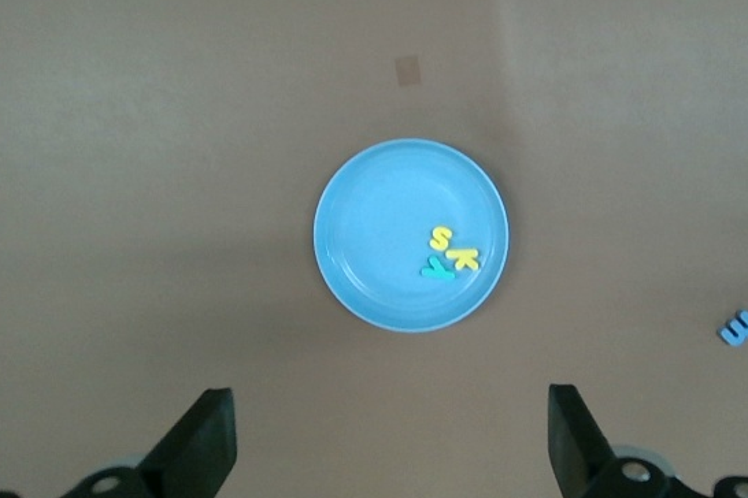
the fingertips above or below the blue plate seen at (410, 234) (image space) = below
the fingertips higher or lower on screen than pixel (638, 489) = higher
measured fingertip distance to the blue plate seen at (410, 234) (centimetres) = 39.0
